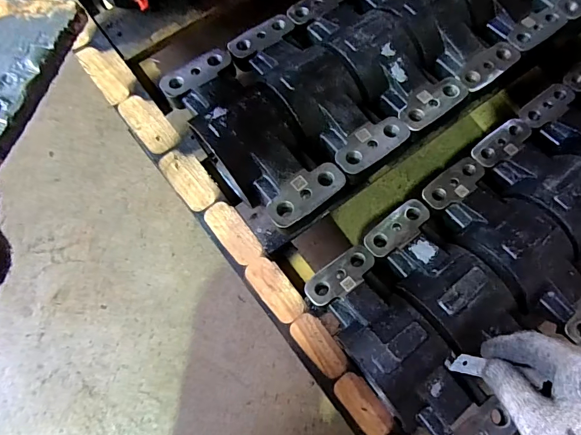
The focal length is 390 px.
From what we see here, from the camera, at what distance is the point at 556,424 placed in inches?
9.52

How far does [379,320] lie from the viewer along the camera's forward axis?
37.4cm

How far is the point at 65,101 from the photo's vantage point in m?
0.625

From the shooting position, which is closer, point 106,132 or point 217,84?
point 217,84

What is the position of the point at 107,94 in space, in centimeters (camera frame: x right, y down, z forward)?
(-21.6, -15.0, 51.0)

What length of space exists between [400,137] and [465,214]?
0.122 meters

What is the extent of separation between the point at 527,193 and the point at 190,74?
1.313 feet

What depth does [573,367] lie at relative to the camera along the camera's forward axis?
0.252 m

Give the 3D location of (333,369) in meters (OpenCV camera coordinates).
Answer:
(0.052, 0.175, 0.443)

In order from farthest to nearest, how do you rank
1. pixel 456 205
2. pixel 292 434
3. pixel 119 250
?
pixel 119 250
pixel 292 434
pixel 456 205

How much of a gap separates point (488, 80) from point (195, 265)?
45.2 centimetres

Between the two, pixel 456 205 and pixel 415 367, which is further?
pixel 456 205

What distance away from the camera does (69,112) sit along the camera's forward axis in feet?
2.059

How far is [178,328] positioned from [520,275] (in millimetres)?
448

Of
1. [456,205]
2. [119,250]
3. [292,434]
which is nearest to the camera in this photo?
[456,205]

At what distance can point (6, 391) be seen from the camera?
0.566 metres

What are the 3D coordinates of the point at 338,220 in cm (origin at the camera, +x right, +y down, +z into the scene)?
(7.6, 0.4, 58.9)

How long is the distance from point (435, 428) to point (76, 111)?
63.6 cm

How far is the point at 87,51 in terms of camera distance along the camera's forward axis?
523 mm

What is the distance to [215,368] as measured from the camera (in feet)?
1.842

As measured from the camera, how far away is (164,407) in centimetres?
55.4

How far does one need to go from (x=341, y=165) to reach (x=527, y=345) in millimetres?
227

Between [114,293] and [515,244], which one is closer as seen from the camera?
[515,244]
